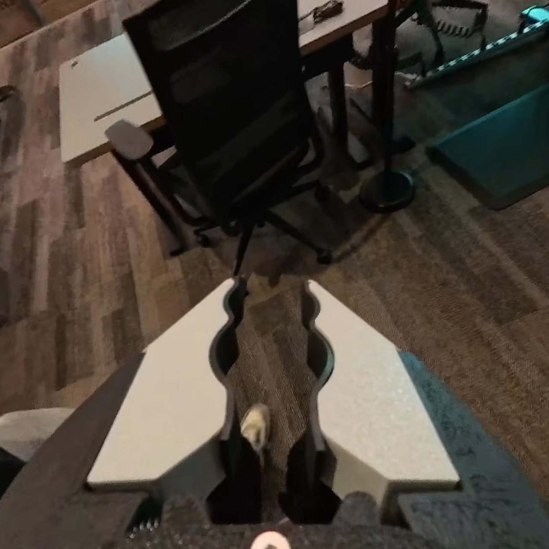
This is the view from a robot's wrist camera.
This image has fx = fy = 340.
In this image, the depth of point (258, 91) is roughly 105 cm.
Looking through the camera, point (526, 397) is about 103 cm away.
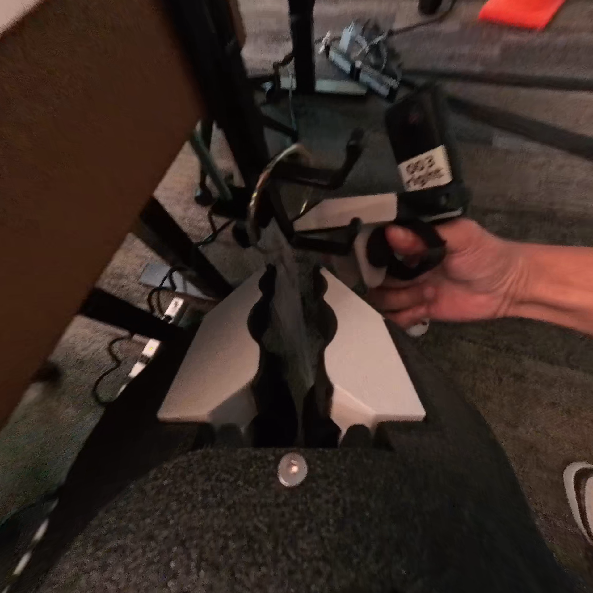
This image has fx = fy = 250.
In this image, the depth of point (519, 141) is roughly 90 cm.
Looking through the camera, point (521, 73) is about 103 cm away.
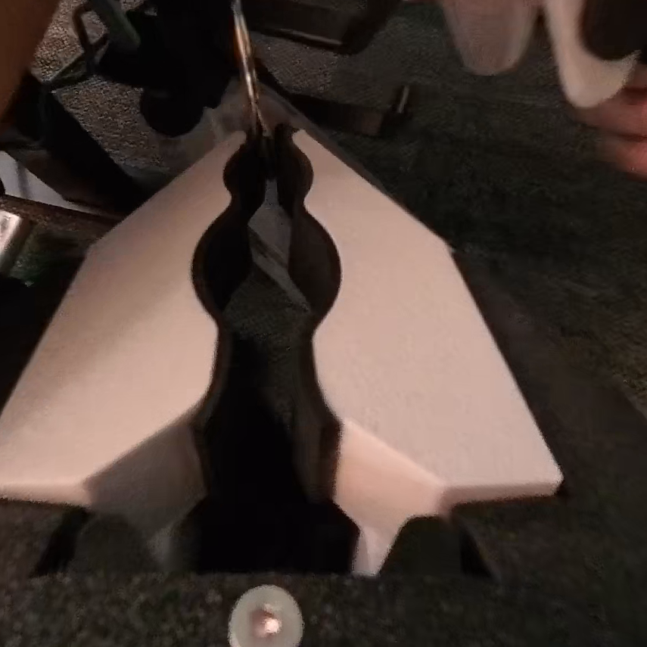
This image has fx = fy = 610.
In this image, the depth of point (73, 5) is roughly 84 cm.
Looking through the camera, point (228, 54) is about 13 cm away.
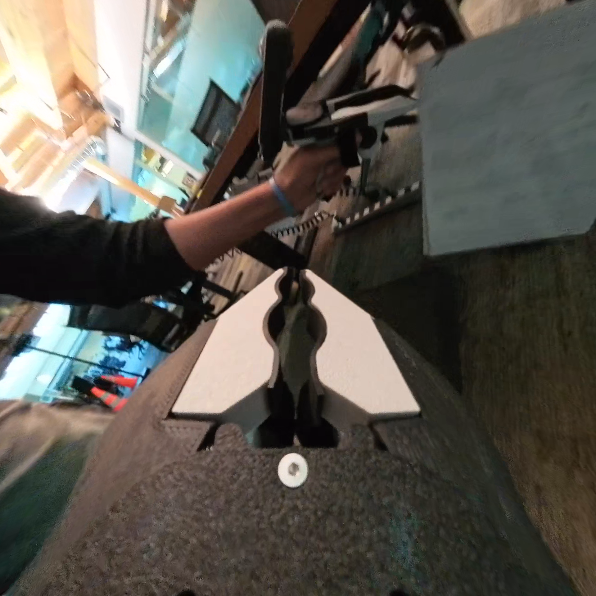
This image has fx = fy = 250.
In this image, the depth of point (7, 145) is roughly 400 cm.
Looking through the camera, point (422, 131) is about 32 cm away.
